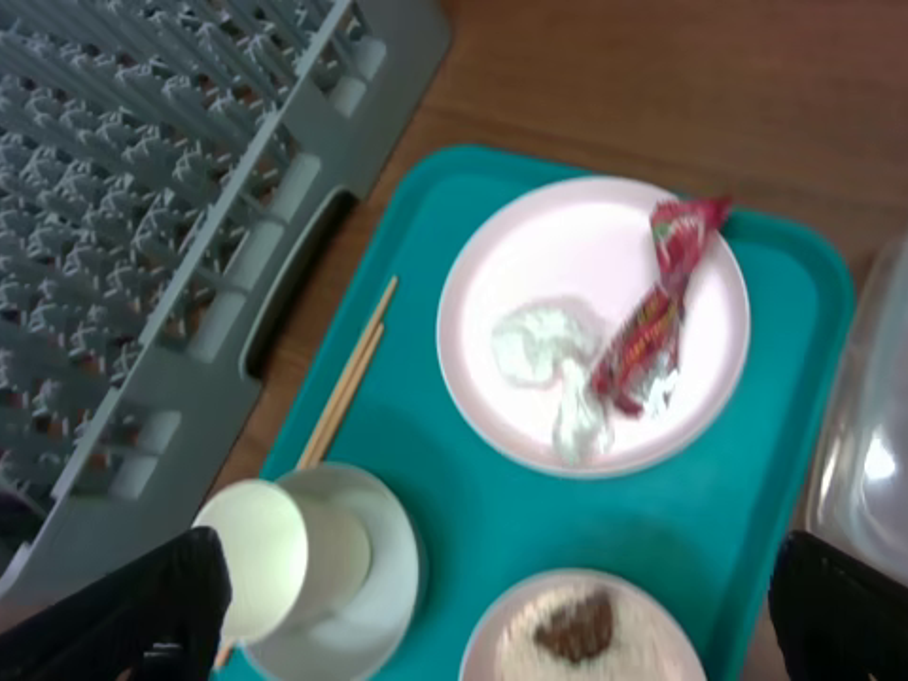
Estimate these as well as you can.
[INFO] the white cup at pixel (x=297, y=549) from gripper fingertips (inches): 9.3
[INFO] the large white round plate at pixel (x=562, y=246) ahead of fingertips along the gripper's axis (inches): 12.2
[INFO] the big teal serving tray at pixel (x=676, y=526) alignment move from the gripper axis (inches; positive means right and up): (3.9, -6.5)
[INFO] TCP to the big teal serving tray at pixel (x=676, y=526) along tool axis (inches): 7.6
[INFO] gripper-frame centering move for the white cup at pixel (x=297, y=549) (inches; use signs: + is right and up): (-3.8, -5.8)
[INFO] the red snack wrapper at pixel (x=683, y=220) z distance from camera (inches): 13.7
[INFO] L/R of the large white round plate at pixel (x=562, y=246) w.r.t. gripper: right
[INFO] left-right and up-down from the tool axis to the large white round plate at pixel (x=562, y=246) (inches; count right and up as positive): (1.6, -1.5)
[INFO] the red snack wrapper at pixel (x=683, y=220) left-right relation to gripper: right
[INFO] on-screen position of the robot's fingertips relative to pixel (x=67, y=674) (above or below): above
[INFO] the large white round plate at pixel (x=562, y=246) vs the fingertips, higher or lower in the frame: higher
